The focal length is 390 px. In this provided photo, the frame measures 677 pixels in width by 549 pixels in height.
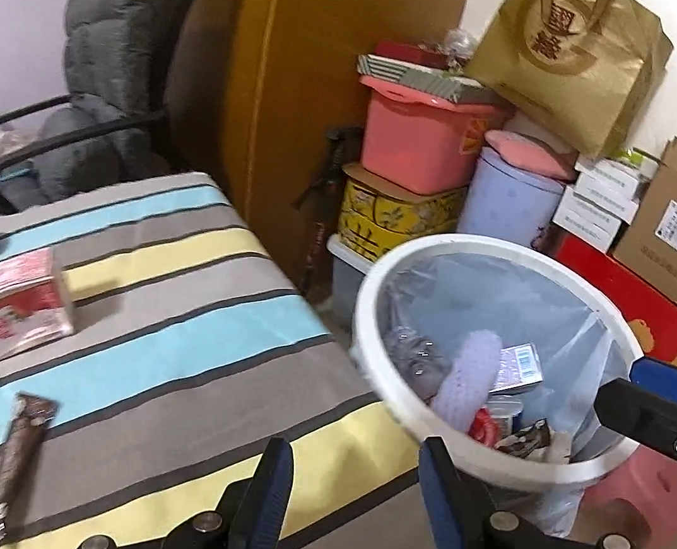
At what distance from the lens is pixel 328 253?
3.025 feet

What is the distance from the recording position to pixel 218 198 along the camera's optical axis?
388 millimetres

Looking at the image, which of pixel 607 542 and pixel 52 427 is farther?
pixel 52 427

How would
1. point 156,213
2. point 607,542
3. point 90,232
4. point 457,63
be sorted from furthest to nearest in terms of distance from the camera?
point 457,63 > point 156,213 > point 90,232 > point 607,542

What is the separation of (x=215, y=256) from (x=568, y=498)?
0.32 metres

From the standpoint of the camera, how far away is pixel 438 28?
761mm

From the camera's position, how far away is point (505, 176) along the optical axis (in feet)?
2.17

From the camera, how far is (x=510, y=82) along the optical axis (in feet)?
1.91

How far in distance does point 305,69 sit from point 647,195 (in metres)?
0.63

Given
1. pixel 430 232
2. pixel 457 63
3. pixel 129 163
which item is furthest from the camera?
pixel 430 232

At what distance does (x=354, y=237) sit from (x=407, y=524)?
0.72 metres

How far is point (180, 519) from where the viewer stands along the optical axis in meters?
0.14

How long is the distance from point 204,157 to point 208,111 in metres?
0.09

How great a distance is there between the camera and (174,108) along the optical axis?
0.72m

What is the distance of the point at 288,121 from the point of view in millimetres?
667

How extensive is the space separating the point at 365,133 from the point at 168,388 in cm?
69.6

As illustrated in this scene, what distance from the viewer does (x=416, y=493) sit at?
0.539ft

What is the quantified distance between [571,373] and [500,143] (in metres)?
0.53

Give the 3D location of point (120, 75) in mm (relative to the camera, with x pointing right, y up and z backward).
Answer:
(-293, 286, -417)

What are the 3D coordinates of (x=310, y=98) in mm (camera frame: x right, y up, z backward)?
(-54, 330, -669)

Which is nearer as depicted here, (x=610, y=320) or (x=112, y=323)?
(x=112, y=323)

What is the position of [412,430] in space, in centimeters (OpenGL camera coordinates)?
(4.0, -8.3, -19.4)

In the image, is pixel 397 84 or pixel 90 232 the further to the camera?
pixel 397 84
